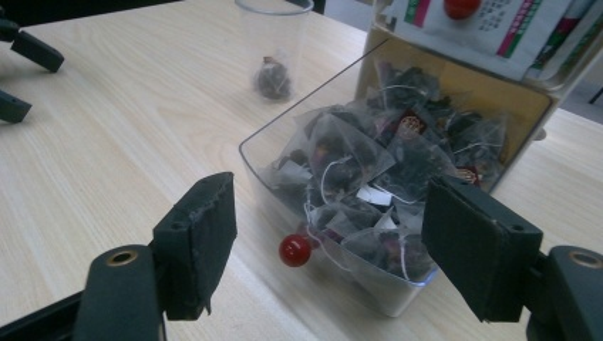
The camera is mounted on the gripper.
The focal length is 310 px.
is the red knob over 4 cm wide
no
